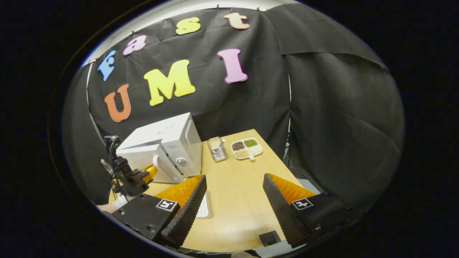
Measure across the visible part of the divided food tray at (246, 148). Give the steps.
Physical size ≈ 17.1 cm
Endpoints: (231, 148), (263, 148)
Apparent size = 263 - 231 = 32 px
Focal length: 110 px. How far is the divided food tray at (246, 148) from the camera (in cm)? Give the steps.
Depth = focal length × physical size / apparent size = 110 × 17.1 / 32 = 58.8 cm
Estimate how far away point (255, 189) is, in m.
0.374
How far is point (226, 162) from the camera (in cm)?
55.0
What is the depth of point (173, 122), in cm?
52.3
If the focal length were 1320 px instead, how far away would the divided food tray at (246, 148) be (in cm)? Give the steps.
Depth = focal length × physical size / apparent size = 1320 × 17.1 / 32 = 705.4 cm
